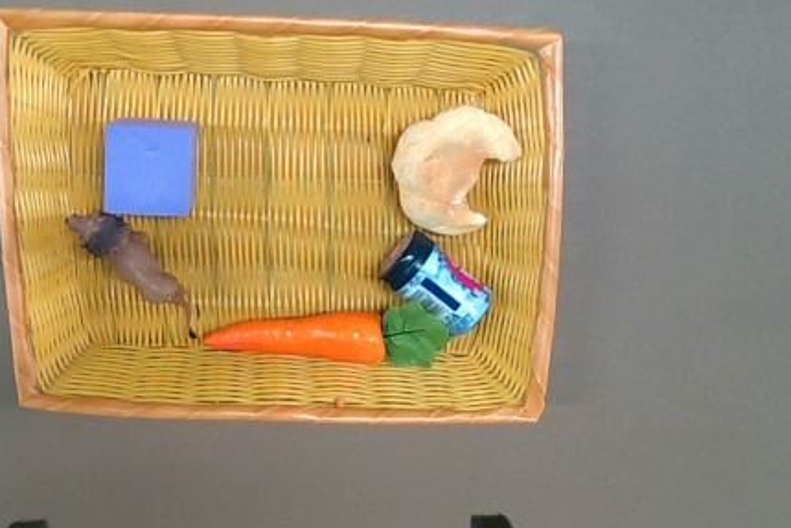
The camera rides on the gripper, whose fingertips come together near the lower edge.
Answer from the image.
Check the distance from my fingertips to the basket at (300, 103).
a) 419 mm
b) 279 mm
a) 419 mm
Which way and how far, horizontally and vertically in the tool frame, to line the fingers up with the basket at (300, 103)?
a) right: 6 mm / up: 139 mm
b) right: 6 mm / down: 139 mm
a) right: 6 mm / up: 139 mm
